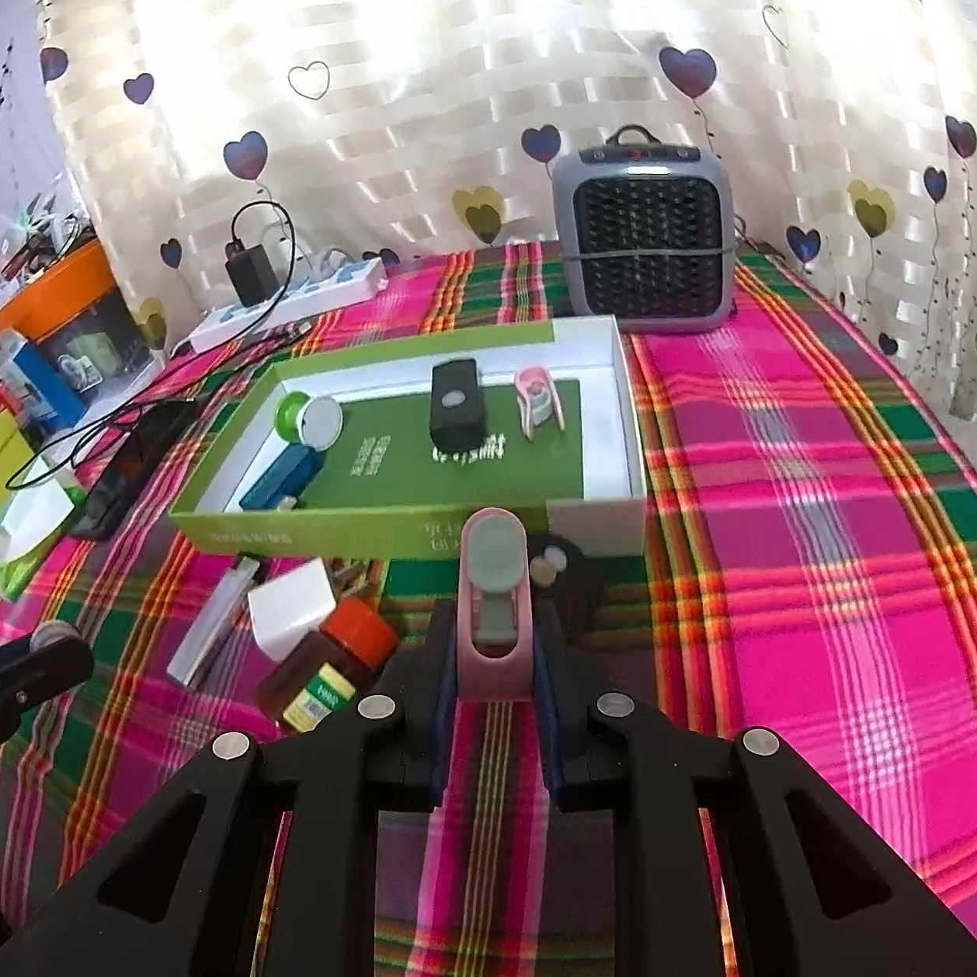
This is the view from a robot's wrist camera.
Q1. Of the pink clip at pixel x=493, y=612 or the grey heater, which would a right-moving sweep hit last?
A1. the grey heater

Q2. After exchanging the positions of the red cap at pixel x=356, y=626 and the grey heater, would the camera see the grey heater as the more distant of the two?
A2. no

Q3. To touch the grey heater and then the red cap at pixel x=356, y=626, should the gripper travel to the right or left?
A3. left

